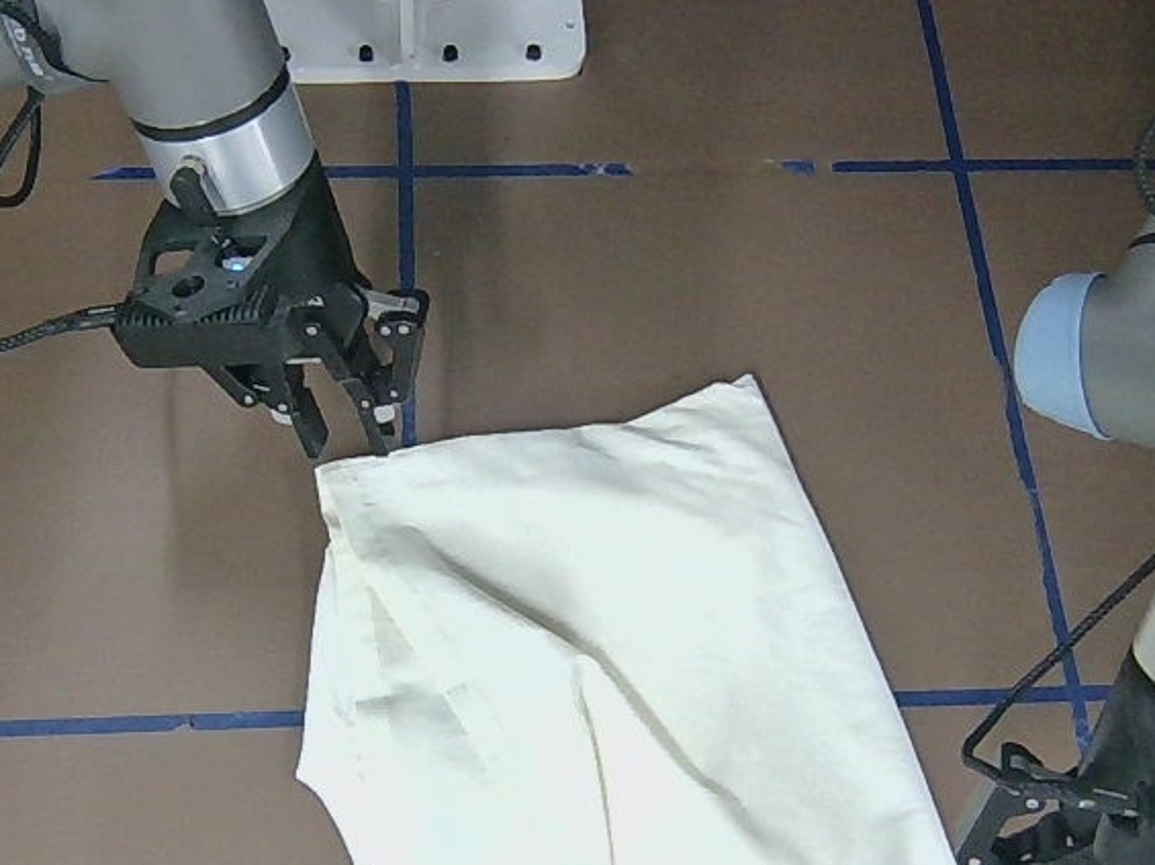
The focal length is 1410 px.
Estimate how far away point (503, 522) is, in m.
0.871
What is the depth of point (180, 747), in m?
0.817
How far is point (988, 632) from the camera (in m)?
0.876
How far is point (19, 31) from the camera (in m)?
0.598
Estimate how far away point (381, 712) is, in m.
0.819
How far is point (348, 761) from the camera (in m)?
0.812
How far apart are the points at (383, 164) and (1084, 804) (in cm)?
63.9
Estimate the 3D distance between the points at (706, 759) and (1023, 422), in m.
0.327
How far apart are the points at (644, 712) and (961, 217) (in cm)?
44.9
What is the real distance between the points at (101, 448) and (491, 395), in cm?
25.1
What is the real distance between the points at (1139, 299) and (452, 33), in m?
0.555
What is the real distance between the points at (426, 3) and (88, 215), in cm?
28.5
